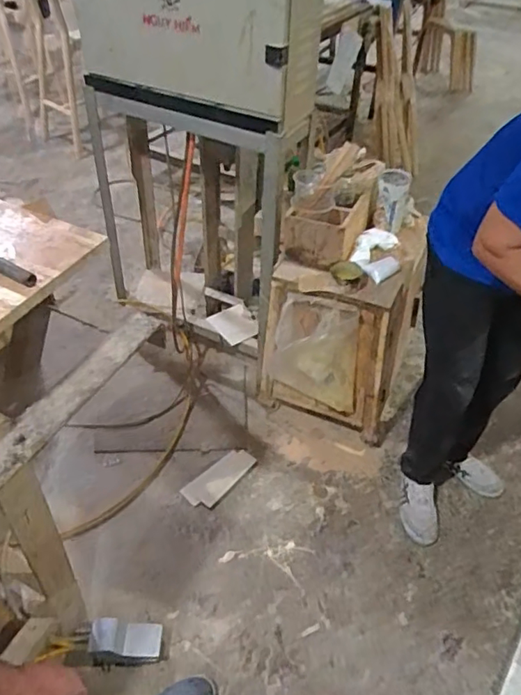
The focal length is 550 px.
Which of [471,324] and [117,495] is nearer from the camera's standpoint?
[471,324]

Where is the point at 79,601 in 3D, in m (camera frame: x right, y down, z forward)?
(-0.418, 0.584, 1.276)

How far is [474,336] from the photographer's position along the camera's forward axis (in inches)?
49.75

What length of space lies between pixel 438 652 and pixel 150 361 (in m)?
1.29

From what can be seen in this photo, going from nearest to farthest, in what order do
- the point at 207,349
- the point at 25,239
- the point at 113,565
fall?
the point at 25,239
the point at 113,565
the point at 207,349

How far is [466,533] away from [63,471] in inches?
47.25

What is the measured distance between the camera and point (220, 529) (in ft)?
5.15

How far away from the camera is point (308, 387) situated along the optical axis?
64.24 inches

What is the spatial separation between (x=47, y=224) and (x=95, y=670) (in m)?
1.02

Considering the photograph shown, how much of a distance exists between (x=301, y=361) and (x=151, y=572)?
2.263 feet

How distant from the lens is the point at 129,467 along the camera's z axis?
170.4 cm

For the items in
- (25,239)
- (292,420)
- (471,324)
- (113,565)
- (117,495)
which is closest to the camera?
(25,239)

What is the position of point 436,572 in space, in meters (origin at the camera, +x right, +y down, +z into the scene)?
(0.472, 0.603, 1.489)

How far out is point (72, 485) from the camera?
1.65m

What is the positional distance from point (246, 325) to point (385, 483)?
2.323 feet

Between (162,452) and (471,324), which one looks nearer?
(471,324)

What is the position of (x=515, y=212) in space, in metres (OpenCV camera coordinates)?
(0.413, -0.219, 0.899)

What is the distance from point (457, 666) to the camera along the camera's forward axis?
1.32 meters

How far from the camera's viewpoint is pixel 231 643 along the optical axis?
4.375 ft

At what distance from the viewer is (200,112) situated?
1451 millimetres

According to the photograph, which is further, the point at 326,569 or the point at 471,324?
the point at 326,569

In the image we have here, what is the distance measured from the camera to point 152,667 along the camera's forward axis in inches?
51.47

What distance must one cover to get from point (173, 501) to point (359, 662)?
0.65 m
